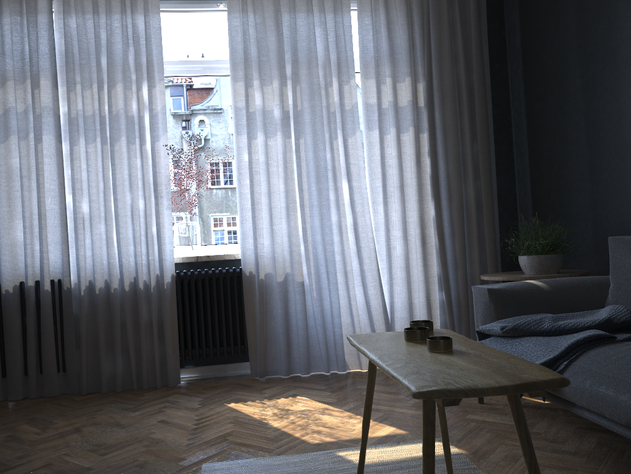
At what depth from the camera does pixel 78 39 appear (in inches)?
137

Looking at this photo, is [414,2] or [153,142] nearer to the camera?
[153,142]

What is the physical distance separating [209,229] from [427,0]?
222cm

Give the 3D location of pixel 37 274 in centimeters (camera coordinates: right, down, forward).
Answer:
(-179, 18, 351)

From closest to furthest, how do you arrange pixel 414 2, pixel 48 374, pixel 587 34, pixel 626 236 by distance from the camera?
pixel 626 236 < pixel 587 34 < pixel 48 374 < pixel 414 2

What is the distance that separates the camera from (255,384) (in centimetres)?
347

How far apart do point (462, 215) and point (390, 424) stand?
178cm

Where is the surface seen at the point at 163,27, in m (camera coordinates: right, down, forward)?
(-1.11, -1.59, 3.98)

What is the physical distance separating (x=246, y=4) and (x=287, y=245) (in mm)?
1621

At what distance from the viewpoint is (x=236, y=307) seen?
3.64 m

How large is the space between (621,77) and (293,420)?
2.48 meters

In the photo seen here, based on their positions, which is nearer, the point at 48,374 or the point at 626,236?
the point at 626,236

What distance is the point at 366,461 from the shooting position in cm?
208

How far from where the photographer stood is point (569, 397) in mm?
1886

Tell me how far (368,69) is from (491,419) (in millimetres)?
2415

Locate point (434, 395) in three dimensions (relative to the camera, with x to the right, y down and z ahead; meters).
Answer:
(0.22, 0.28, 1.01)

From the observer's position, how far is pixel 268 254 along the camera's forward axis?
12.0 feet

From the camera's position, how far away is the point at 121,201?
3506mm

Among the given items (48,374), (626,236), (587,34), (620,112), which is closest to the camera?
(626,236)

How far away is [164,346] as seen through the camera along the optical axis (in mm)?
3581

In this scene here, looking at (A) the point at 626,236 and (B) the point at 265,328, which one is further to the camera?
(B) the point at 265,328

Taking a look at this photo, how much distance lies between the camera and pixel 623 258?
2445 mm

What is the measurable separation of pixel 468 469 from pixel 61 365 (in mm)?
2680
